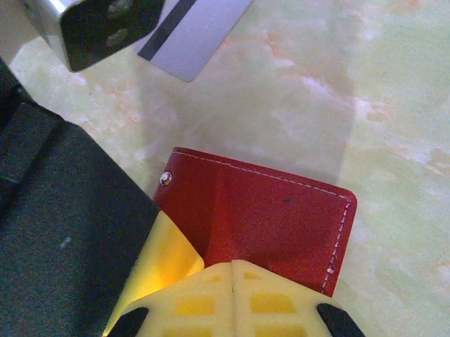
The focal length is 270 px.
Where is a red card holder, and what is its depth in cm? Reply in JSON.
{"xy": [282, 221], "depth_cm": 10.1}
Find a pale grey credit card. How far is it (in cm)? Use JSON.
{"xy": [193, 28], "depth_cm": 16.5}
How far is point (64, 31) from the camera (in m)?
0.08
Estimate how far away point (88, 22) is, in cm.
8.5
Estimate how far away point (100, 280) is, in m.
0.07
